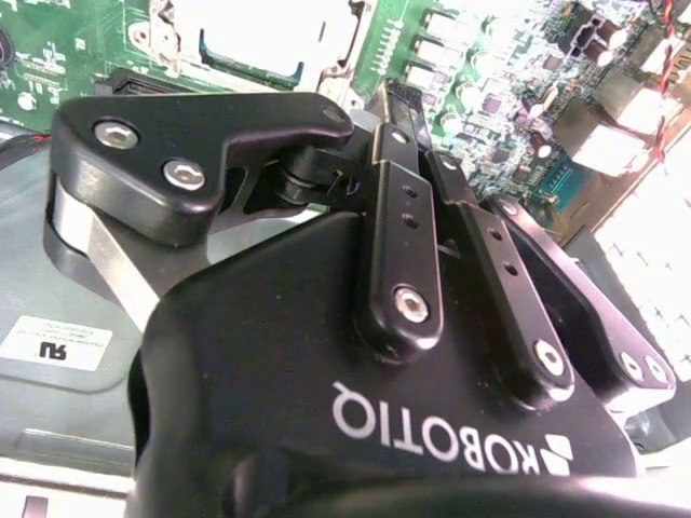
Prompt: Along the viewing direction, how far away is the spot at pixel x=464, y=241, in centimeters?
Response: 9.1

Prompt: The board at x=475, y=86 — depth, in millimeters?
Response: 185

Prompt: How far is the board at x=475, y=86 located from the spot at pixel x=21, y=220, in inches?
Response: 7.8

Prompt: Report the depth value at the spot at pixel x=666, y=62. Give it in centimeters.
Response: 16.0

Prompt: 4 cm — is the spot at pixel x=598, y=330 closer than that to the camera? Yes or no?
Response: No.

